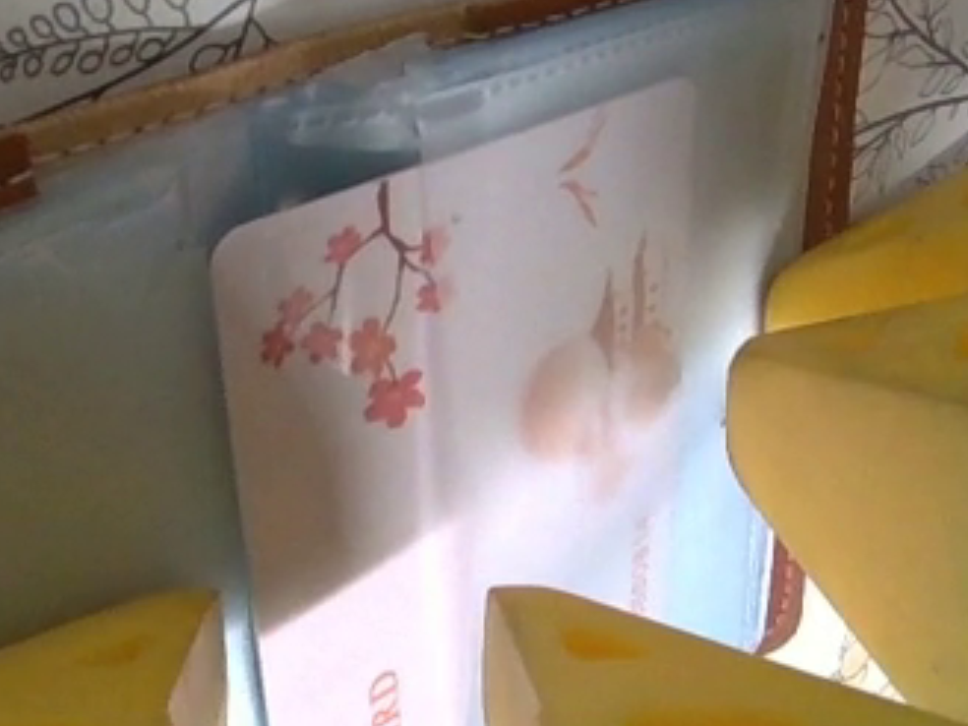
In the left-right direction, how far is the pale card at (473, 364) from the fingers? Give it in cm. Digits only. Positive means right.
+1.1
How far does the hand need to go straight ahead to be even with the pale card at (473, 364)? Give it in cm. Digits only.
1.9
up or down in the cam view to aim at the pale card at (473, 364)
up
